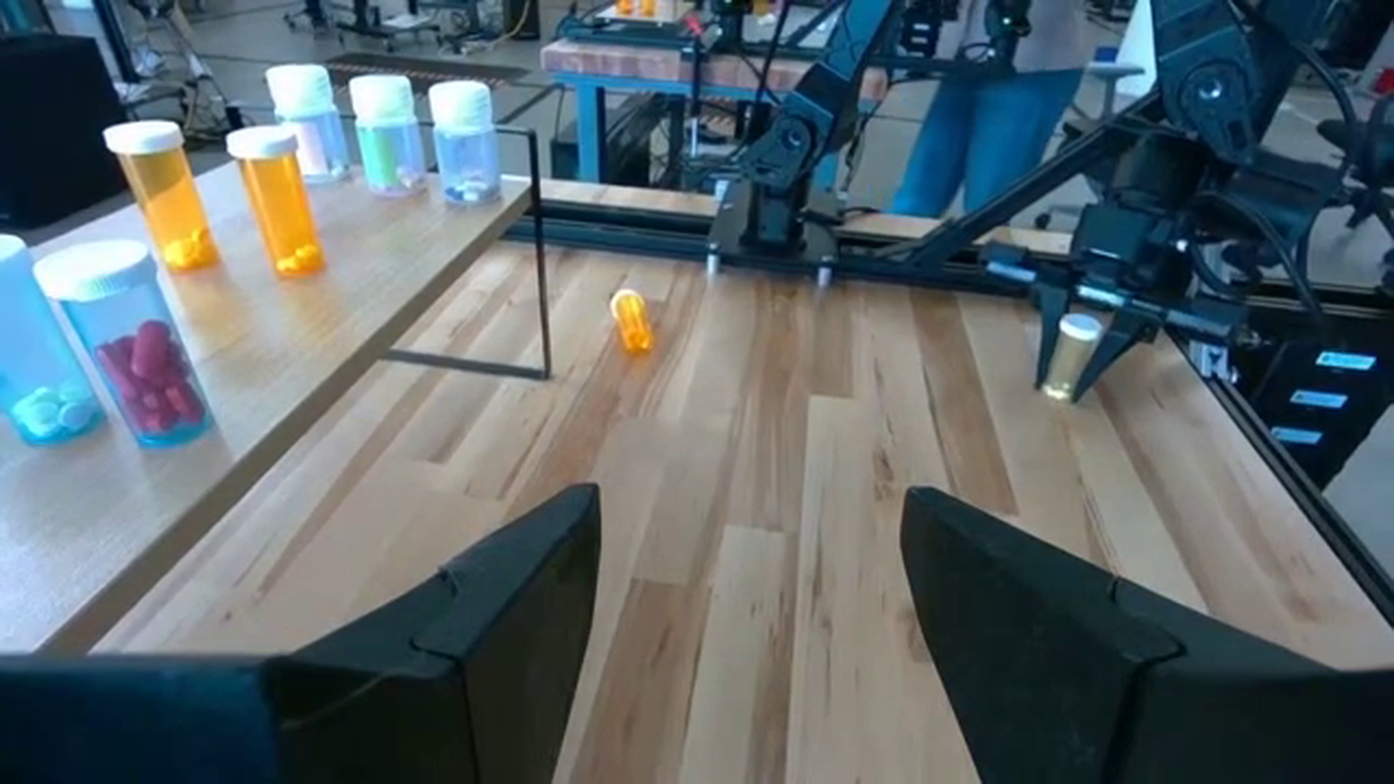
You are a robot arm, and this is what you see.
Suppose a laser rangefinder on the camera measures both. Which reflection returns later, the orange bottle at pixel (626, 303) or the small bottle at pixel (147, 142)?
the orange bottle

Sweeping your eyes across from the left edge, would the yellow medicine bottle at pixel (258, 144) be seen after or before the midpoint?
before

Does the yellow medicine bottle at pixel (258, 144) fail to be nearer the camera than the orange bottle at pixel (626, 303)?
no

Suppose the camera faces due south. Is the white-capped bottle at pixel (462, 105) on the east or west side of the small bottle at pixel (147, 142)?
west

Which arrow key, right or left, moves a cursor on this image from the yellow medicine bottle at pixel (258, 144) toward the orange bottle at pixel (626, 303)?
right

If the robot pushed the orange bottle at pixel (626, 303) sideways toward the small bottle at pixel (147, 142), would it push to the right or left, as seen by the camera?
left

